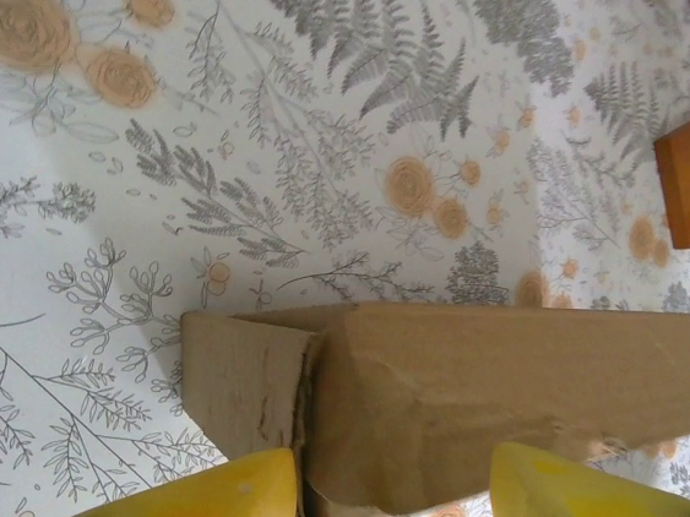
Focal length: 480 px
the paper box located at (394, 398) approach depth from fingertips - 1.0 in
